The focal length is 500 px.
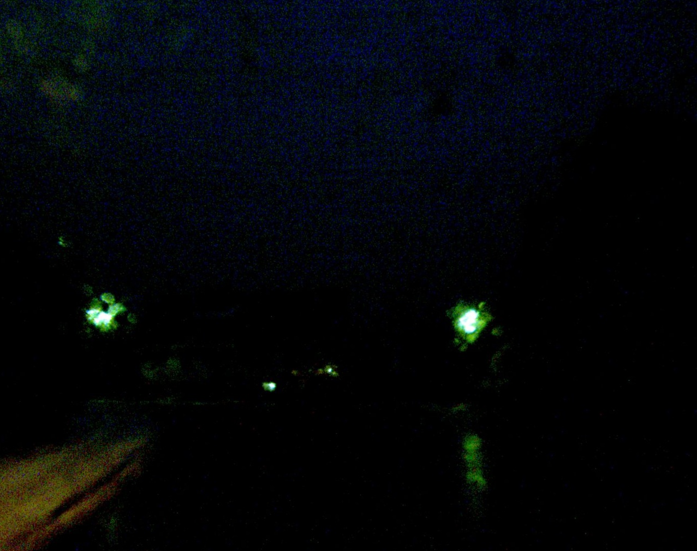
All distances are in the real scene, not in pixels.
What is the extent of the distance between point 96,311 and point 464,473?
146 feet

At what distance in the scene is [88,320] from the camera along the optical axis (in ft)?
133

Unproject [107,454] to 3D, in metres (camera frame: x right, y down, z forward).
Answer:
(-5.28, 3.84, 9.91)

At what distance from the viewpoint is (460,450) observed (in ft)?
34.5

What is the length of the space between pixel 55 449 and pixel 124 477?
10.7 ft

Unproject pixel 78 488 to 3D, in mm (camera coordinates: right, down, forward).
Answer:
(-4048, 3128, 6625)

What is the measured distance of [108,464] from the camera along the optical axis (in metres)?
8.57

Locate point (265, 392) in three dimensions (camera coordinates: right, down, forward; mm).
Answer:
(-6390, 9072, 37580)

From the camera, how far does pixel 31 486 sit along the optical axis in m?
6.37

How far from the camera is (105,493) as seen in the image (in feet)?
22.1

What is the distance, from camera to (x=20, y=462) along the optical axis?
7.89 metres

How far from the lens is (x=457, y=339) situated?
5922 centimetres

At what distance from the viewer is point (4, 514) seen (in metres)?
5.20

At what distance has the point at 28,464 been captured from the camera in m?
8.18
